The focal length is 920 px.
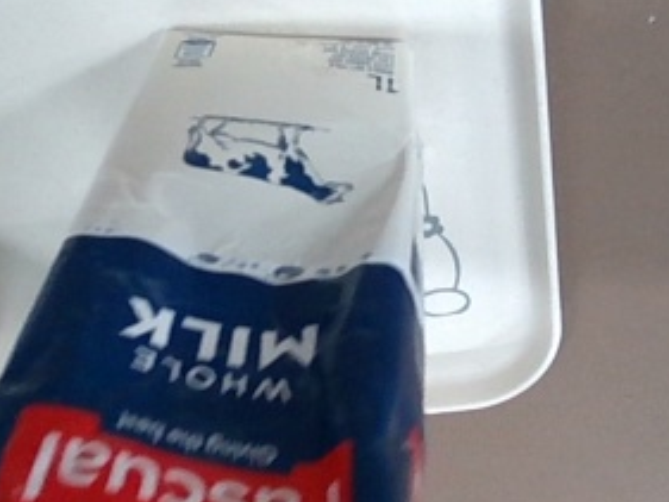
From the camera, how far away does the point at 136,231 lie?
0.18 meters

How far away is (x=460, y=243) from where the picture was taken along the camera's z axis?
12.42 inches

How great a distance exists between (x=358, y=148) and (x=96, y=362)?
0.295 ft

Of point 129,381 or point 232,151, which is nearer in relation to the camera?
point 129,381

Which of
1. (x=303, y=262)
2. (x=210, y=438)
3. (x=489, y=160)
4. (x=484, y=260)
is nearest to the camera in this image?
(x=210, y=438)

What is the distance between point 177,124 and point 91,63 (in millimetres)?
78

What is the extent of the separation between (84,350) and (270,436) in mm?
35

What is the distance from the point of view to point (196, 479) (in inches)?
5.28

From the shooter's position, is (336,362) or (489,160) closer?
(336,362)

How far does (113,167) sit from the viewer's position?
0.666ft

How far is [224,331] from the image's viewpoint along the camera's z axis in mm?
159

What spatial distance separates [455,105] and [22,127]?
0.455 ft

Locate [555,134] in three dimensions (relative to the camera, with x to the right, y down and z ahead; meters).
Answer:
(0.069, -0.037, 0.297)

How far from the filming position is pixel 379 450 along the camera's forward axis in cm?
14.1

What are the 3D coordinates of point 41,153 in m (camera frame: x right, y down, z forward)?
(-0.097, -0.032, 0.299)

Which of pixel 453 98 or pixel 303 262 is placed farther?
pixel 453 98

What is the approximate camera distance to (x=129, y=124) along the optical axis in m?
0.22

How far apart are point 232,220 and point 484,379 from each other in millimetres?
187

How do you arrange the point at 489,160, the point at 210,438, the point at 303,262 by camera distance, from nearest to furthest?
the point at 210,438
the point at 303,262
the point at 489,160

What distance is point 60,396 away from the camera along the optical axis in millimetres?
143

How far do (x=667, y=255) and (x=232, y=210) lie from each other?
190mm

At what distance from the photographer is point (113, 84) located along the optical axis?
0.934ft

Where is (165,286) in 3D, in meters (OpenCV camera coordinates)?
(-0.031, 0.006, 0.167)
